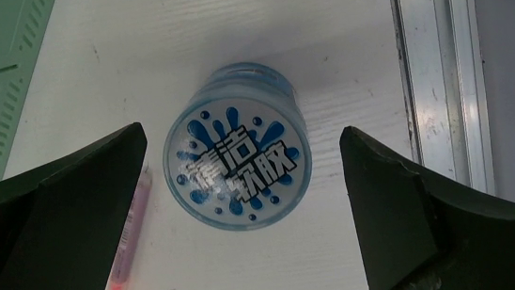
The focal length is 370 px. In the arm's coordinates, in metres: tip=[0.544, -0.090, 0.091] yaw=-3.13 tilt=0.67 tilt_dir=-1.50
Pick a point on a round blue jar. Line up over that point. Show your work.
Round blue jar: at (237, 157)
Spot straight below the gripper: (242, 133)
Offset right in the image ≈ -0.003 m
Offset up in the image ≈ -0.011 m
Image right, in the arm's axes = (cos(yaw), sin(yaw)) = (cos(-3.13), sin(-3.13)) = (-1.000, -0.012)
Image up, in the arm's axes = (-sin(yaw), cos(yaw)) = (0.012, -1.000)
Move = offset right × image right + offset up × image up = -0.003 × (-1.000, -0.012) + (-0.011) × (0.012, -1.000) = (0.003, 0.011) m
New position = tip + move = (0.544, -0.090) + (0.003, 0.011) = (0.547, -0.079) m
Distance to move = √(0.003² + 0.011²) = 0.011 m
Lined up before moving (within 0.02 m)? 0.011 < 0.02, so yes
